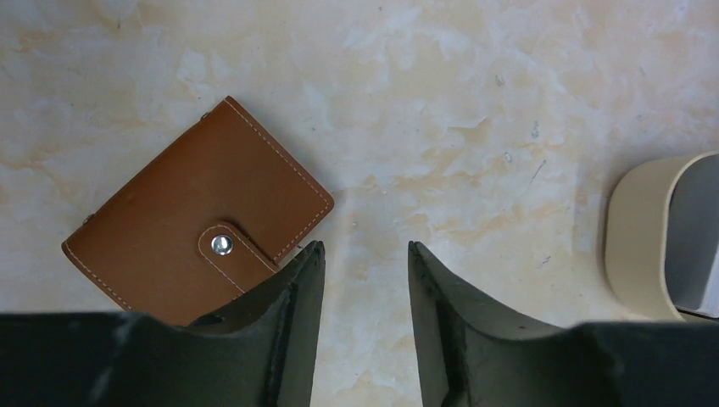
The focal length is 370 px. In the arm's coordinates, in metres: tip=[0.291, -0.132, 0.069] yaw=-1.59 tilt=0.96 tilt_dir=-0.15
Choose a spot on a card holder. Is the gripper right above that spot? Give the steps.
Card holder: pixel (223, 194)
Where the gripper would land: (347, 245)
Gap right in the picture ~ -0.063 m
Gap up in the picture ~ 0.026 m
Picture right, in the arm's axes = (cos(yaw), sin(yaw)) = (cos(-1.59), sin(-1.59)) = (-0.019, -1.000)
Picture up, in the arm's axes = (-sin(yaw), cos(yaw)) = (1.000, -0.019)
Move = gap right * picture right + gap up * picture up = -0.063 * (-0.019, -1.000) + 0.026 * (1.000, -0.019) = (0.027, 0.063) m
New position = tip + move = (0.291, -0.132) + (0.027, 0.063) = (0.318, -0.069) m
Length of the move = sqrt(0.027**2 + 0.063**2) = 0.069 m
Lined up (within 0.02 m)? 0.069 >= 0.02, so no
